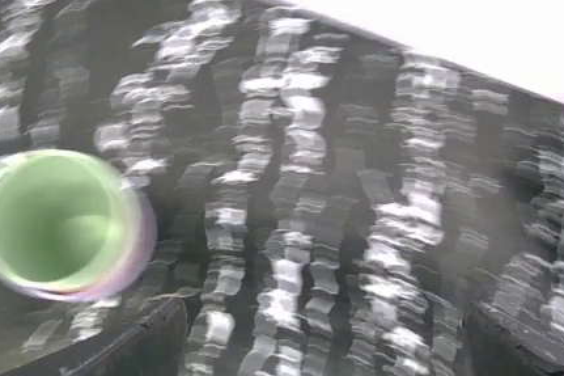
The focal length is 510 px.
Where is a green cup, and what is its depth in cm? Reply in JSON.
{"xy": [52, 216], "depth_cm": 34.4}
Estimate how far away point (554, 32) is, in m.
0.518
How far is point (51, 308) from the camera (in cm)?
42.0
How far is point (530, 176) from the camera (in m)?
0.592
